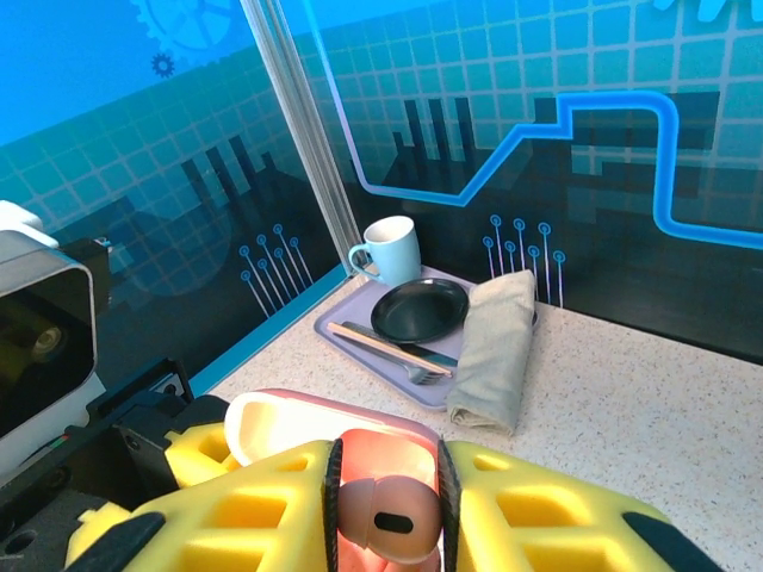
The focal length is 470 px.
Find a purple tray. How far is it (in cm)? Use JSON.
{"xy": [355, 306], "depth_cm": 78.5}
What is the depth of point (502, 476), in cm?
7.3
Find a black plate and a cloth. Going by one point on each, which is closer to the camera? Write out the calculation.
Black plate: at (425, 309), depth ~ 71.9 cm
Cloth: at (485, 393), depth ~ 52.7 cm
Compare the depths: 52.7 < 71.9
Answer: cloth
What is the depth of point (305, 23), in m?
0.688
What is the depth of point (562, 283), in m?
0.638
